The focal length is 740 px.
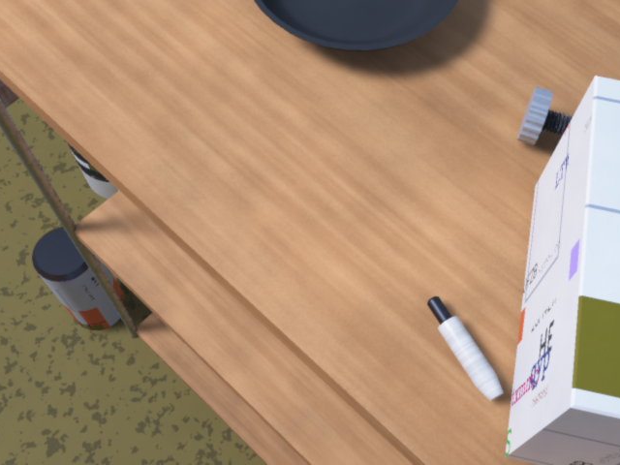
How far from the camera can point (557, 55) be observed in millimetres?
348

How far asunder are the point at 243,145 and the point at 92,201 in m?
0.549

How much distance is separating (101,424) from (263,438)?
157 mm

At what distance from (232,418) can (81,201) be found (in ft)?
0.986

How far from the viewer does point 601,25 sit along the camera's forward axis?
0.356m

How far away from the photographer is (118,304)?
2.232 feet

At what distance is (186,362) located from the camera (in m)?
0.734

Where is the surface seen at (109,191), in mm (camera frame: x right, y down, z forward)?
(-215, -44, 814)

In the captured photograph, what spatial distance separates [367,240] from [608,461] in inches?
4.79

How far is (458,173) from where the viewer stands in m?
0.318

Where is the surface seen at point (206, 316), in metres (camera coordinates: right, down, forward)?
(-0.072, 0.058, 0.522)

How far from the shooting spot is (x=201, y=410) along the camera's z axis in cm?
72.7

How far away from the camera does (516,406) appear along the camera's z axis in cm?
26.2

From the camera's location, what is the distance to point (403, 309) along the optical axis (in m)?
0.290

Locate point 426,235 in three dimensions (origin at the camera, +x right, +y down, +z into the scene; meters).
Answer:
(0.048, 0.001, 0.304)

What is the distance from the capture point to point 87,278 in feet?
2.175

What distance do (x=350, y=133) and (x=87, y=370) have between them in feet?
1.682

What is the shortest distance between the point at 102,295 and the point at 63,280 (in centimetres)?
6.3
